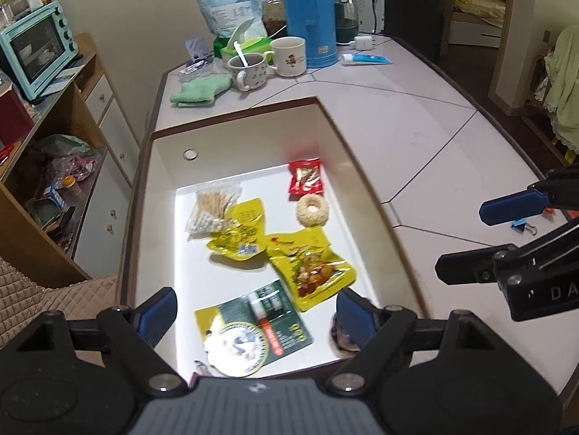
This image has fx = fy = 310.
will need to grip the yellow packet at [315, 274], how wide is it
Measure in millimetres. 66 millimetres
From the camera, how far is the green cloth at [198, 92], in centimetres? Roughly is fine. 67 centimetres
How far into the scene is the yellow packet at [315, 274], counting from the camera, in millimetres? 355 millimetres
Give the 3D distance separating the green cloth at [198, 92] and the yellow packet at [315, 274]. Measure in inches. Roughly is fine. 20 inches
